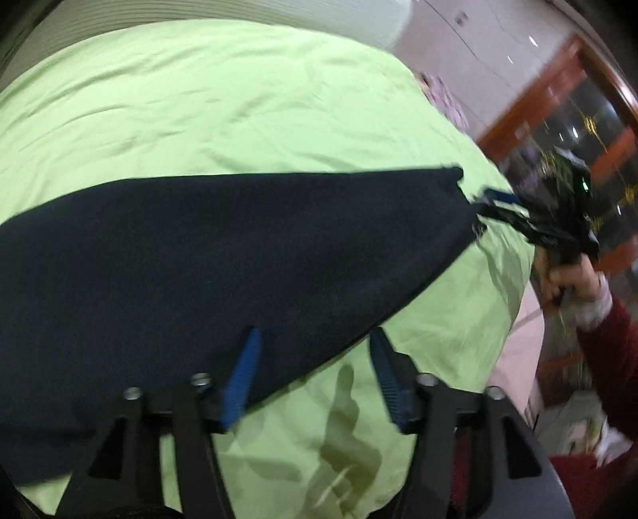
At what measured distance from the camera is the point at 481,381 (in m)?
0.166

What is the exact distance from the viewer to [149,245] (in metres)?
0.125

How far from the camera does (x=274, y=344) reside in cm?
12.9

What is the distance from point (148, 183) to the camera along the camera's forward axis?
0.447ft

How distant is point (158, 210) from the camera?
13.4cm

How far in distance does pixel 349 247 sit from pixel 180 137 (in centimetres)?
17.5

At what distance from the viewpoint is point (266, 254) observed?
0.481 ft

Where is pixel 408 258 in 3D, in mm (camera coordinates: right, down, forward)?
(74, -8, 186)

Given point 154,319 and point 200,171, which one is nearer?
point 154,319

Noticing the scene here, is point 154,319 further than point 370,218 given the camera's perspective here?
No

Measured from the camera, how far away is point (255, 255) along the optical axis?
0.473ft

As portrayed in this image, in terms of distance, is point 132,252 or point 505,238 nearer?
point 132,252

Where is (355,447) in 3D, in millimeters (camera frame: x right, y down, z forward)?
(25, 112, 122)

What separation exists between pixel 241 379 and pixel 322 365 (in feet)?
0.224

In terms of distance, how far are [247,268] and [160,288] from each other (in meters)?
0.054

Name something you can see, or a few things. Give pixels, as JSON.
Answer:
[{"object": "green sheet", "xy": [223, 116]}]

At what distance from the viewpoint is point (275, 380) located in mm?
122

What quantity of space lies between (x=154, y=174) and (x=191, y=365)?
146 millimetres
